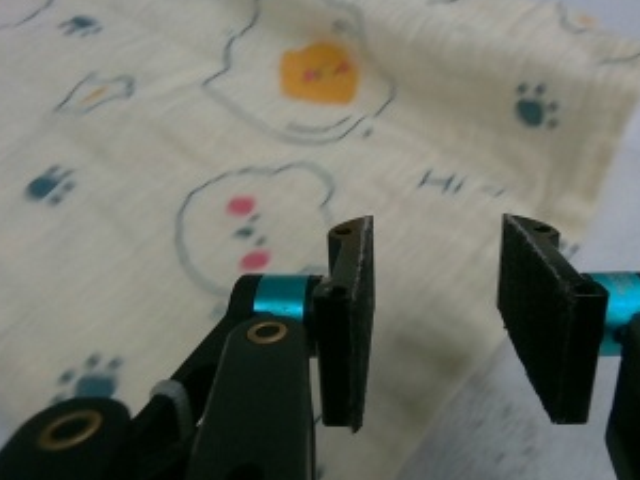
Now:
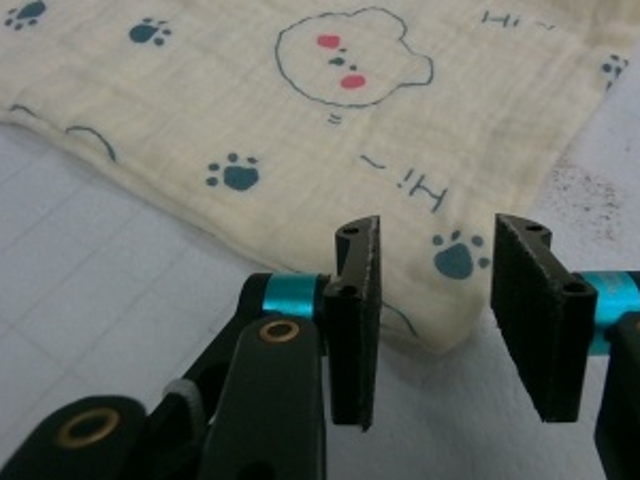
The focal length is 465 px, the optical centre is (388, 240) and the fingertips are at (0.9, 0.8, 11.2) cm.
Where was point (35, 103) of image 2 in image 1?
out of view
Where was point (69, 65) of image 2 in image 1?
out of view
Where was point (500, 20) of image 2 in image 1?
[441, 183]
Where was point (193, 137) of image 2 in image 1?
[53, 333]
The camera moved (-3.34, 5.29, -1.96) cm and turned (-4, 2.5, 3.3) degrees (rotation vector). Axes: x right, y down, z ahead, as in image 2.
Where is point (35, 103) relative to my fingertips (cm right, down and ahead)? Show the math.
In image 1: out of view, so can't triangulate
Depth: about 14.4 cm
Right of the camera: about -11.1 cm
Down from the camera: about -4.3 cm
Offset = (right, down, depth) - fingertips = (-11.1, -4.3, 14.4) - (0.9, 0.8, 11.2) = (-12.0, -5.1, 3.2) cm
Between the fingers? no
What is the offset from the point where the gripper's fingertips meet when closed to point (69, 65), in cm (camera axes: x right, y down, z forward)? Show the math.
In image 1: out of view, so can't triangulate
Depth: about 15.4 cm
Right of the camera: about -10.7 cm
Down from the camera: about -5.9 cm
Offset = (right, down, depth) - fingertips = (-10.7, -5.9, 15.4) - (0.9, 0.8, 11.2) = (-11.6, -6.7, 4.2) cm
Between the fingers? no
